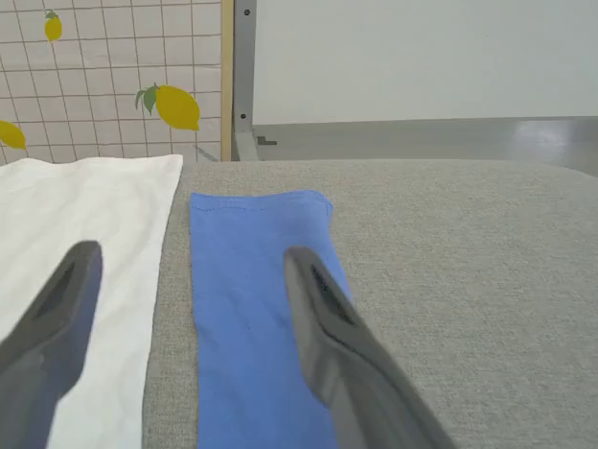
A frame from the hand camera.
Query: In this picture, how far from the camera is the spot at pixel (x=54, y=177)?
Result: about 351 mm
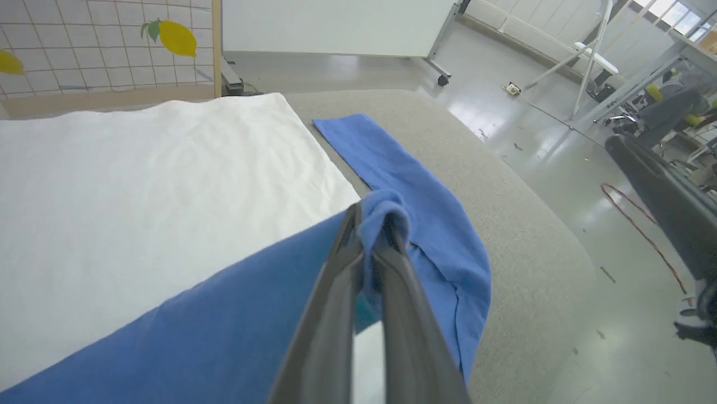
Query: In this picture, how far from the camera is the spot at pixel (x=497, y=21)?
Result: about 2888 mm
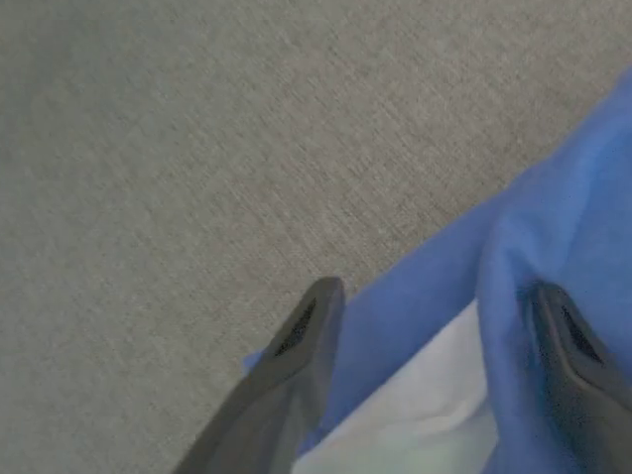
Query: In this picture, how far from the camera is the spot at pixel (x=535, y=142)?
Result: about 126 mm
